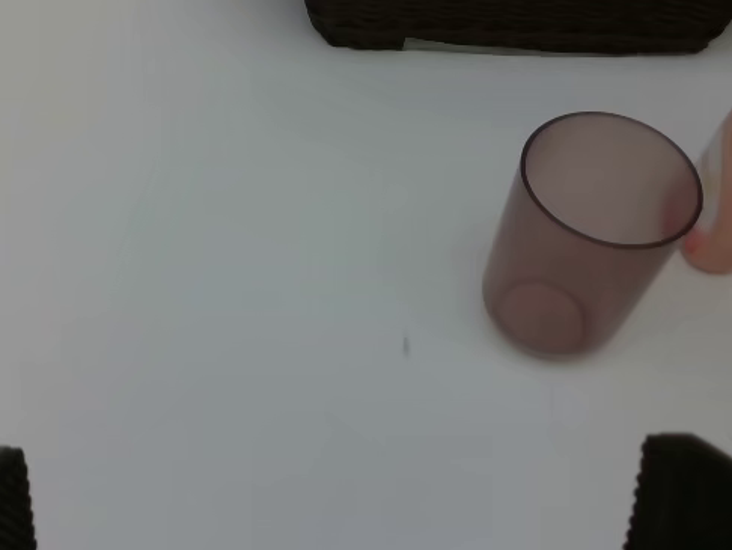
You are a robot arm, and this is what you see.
The mauve cup — how wide is it in reality? -> 6.7 cm, roughly.
How long does the mauve cup measure from end to end? -> About 11.5 cm.
